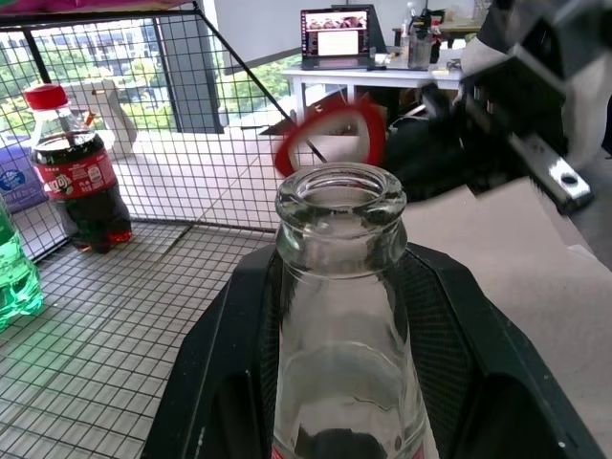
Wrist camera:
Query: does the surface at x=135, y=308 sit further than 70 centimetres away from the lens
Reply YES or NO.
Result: NO
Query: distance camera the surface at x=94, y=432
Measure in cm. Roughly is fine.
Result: 21 centimetres
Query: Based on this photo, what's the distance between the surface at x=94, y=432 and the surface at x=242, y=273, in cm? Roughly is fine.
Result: 20 centimetres
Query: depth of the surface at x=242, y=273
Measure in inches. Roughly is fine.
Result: 3 inches
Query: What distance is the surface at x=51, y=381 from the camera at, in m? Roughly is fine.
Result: 0.24 metres
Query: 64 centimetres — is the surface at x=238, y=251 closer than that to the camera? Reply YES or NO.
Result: YES
